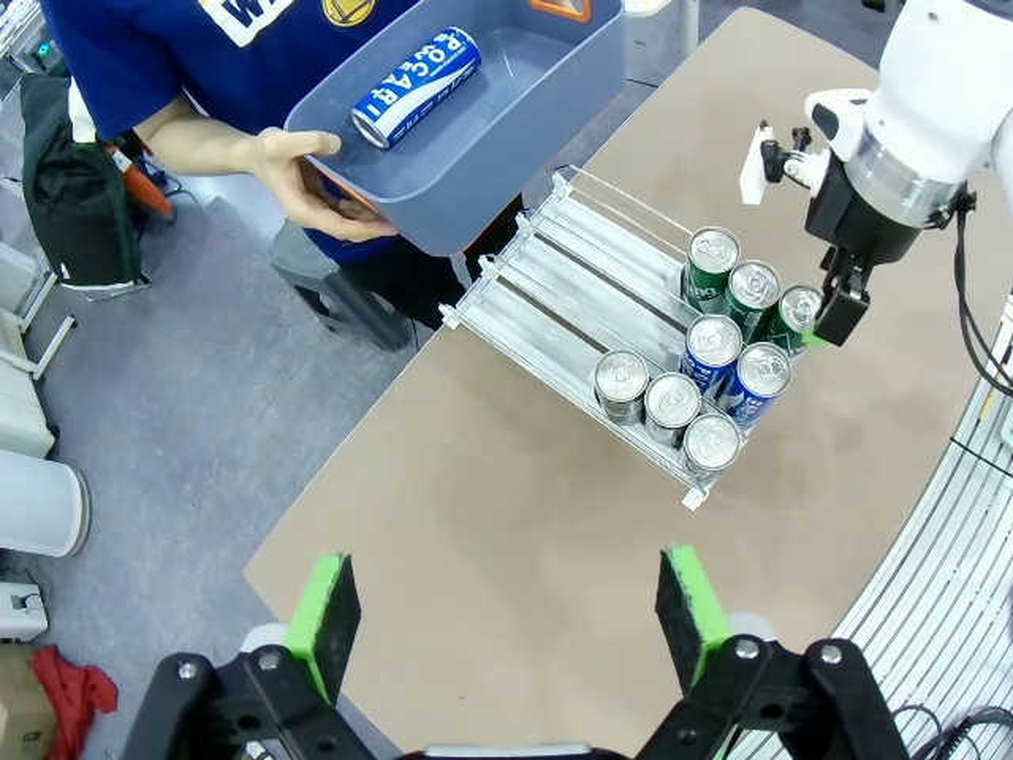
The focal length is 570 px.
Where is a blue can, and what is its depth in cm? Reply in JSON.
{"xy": [434, 72], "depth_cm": 47.4}
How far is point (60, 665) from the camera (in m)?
1.60
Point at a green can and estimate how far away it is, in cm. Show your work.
Position in the image: (716, 249)
Opposite edges: (686, 262), (729, 275)
Apparent size = sqrt((729 - 686)^2 + (275 - 262)^2) = 45 px
Actual size: about 4.3 cm
Distance from the camera = focal length * actual size / apparent size = 570 * 4.3 / 45 = 54.5 cm
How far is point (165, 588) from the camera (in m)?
1.65
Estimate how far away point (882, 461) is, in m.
0.55
